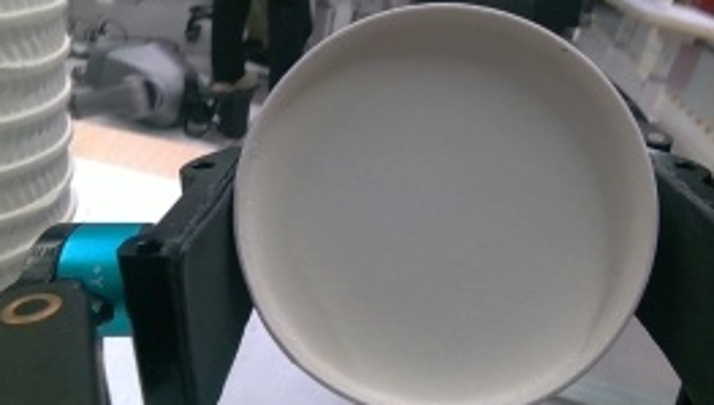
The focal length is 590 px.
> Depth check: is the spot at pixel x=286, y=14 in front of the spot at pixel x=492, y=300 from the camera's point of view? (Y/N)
N.
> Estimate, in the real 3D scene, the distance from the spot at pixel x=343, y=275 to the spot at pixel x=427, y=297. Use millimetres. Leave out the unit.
12
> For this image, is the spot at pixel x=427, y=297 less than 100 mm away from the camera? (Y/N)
Y.
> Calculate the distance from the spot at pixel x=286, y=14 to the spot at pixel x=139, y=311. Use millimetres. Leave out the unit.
2369
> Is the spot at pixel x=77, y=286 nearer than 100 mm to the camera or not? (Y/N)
Y.
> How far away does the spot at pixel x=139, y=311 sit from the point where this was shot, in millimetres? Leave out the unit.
75
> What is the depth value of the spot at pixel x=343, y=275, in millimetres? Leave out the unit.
85
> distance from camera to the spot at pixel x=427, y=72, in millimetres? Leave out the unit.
88
